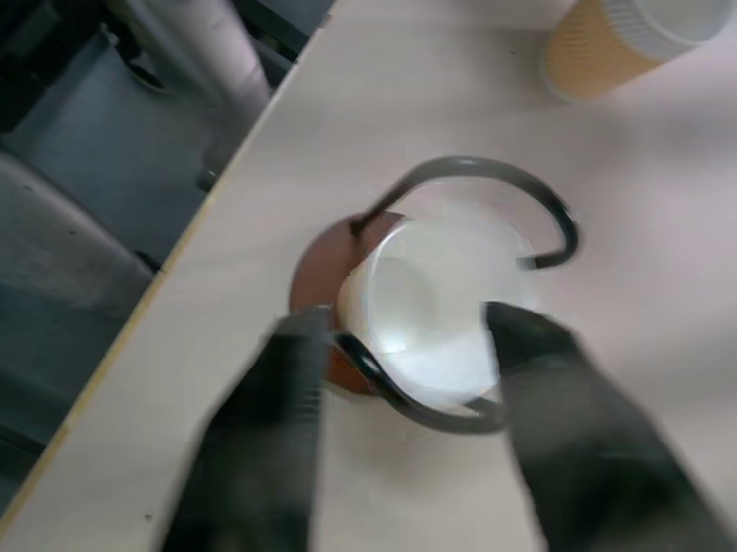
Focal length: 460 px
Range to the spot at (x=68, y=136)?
About 85.5cm.
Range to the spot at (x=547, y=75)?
About 30.7cm.
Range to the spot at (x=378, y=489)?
About 23.8cm.
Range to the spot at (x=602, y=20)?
About 24.7cm.
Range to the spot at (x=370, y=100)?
About 28.0cm.
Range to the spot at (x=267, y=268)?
About 25.0cm.
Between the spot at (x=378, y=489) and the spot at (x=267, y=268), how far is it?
About 13.2cm.
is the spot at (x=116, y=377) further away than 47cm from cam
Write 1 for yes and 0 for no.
0
